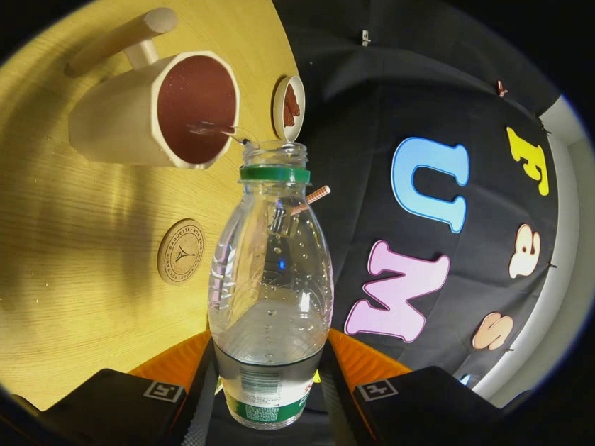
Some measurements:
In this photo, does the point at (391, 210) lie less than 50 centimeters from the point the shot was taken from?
No
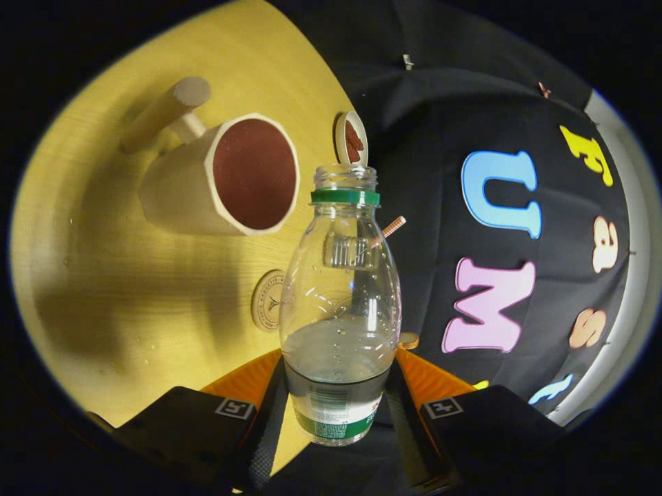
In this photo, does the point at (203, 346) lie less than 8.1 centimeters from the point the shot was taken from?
No
